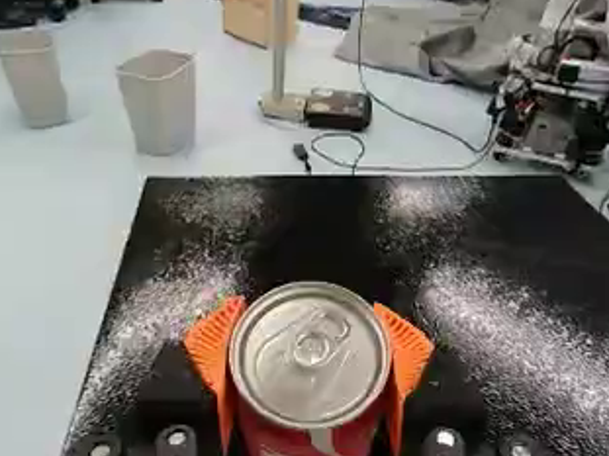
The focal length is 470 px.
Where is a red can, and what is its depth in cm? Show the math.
Location: (310, 347)
Edge pixels: (239, 394), (380, 394)
Apparent size = 380 − 239 = 141 px
True size ≈ 4.8 cm
Depth = focal length × true size / apparent size = 470 × 4.8 / 141 = 16.0 cm
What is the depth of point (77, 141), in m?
2.193
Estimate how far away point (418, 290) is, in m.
0.388
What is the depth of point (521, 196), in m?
0.507
